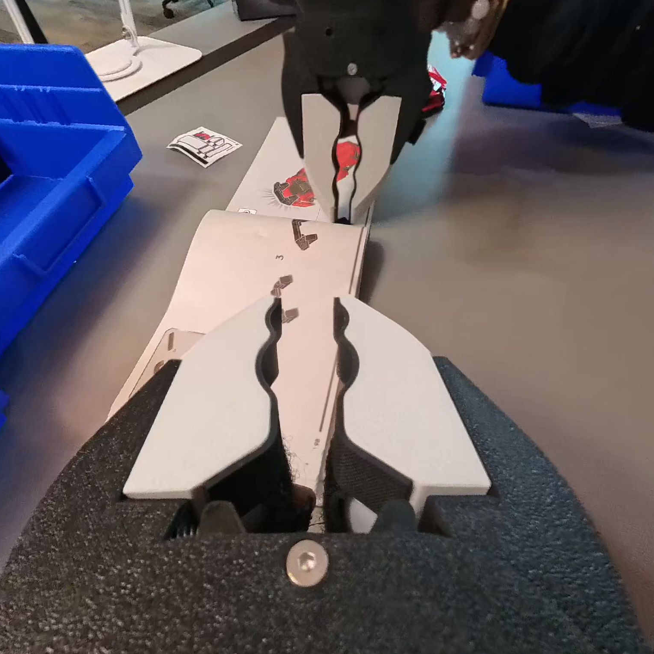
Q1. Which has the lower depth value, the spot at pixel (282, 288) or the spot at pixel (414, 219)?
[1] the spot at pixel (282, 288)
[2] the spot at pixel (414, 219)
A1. 1

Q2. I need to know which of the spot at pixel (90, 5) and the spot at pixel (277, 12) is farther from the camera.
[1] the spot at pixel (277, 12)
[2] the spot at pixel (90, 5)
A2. 2

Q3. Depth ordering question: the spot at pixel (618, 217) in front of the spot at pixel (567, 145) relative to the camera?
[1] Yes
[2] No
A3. 1

